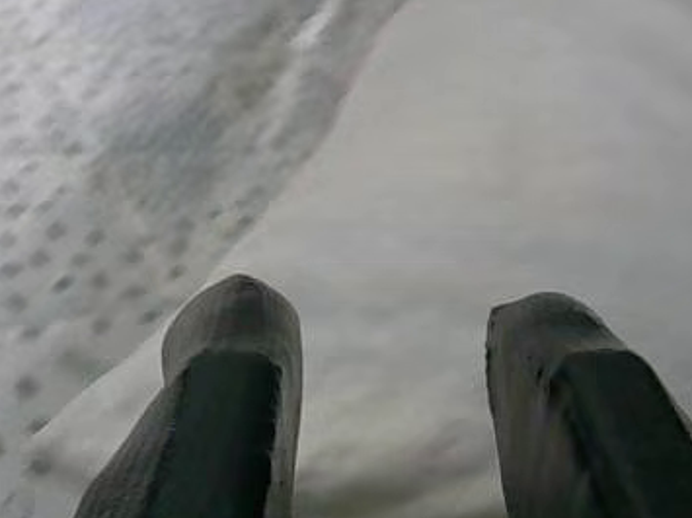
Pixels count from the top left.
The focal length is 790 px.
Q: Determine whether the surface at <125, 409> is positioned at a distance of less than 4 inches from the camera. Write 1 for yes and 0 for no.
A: 0
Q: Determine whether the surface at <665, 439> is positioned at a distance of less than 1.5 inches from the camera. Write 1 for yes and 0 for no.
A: 0
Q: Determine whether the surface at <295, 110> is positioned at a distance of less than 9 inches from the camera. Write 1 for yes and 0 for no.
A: 0
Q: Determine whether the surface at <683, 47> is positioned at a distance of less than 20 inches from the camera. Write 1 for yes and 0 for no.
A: 1
